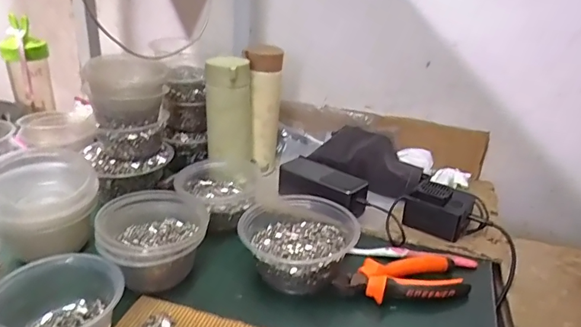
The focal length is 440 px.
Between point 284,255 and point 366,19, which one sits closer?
point 284,255

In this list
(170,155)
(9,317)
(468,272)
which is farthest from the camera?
(170,155)

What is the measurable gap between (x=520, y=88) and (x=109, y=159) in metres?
0.61

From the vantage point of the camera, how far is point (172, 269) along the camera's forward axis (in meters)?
0.47

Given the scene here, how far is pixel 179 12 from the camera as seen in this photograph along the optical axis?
2.807 feet

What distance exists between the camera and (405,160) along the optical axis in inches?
28.32

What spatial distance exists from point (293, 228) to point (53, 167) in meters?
0.31

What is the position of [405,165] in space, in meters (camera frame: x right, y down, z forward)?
(0.178, 0.003, 0.686)

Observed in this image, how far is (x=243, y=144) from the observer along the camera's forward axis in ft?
2.23

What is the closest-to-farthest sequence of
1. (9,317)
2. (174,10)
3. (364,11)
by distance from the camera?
(9,317), (364,11), (174,10)

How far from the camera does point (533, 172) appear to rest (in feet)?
2.35

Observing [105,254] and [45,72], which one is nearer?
[105,254]

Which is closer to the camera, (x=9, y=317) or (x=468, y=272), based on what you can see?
(x=9, y=317)

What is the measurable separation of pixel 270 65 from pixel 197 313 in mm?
366

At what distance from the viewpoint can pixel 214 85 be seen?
62.4 cm

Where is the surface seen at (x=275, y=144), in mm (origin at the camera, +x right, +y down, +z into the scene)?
(-26, -33, 759)

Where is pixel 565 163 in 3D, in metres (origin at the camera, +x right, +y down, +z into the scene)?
(0.429, 0.000, 0.692)

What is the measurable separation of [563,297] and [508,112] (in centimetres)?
29.9

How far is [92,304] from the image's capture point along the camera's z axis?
1.482 ft

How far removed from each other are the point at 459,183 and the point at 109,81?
21.34 inches

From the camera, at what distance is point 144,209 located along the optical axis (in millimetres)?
528

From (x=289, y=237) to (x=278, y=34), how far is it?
1.945 feet

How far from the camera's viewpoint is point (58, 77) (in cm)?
105.9
